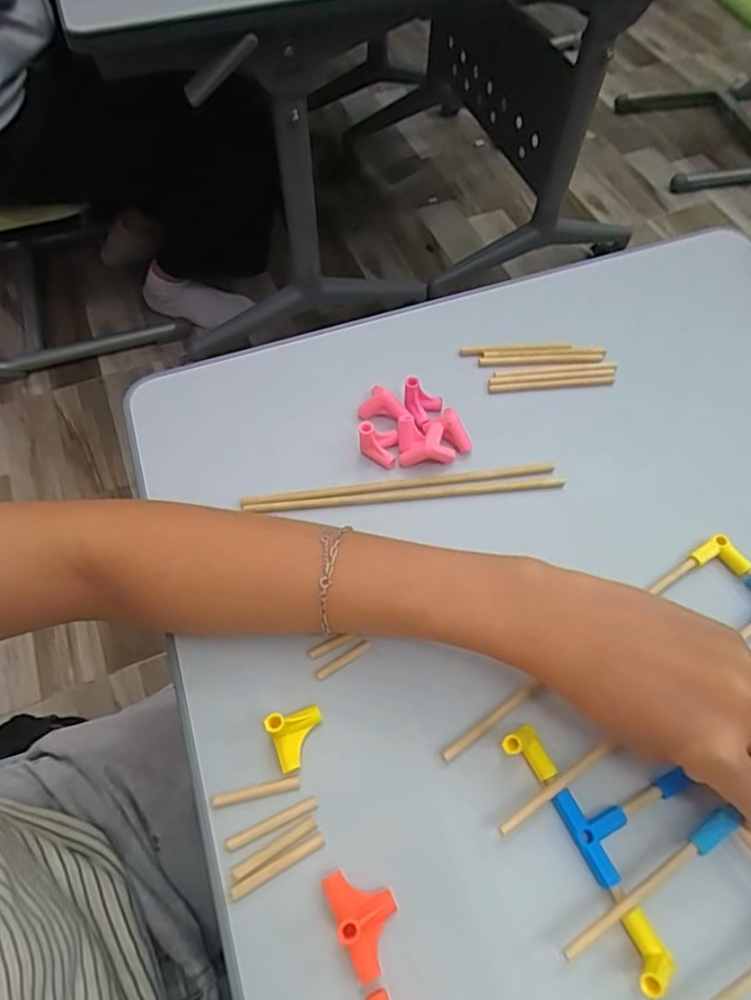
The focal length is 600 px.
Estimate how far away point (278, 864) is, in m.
0.275
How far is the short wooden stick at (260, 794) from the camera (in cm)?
29.2
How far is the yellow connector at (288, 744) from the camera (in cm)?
29.3
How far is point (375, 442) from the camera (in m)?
0.366
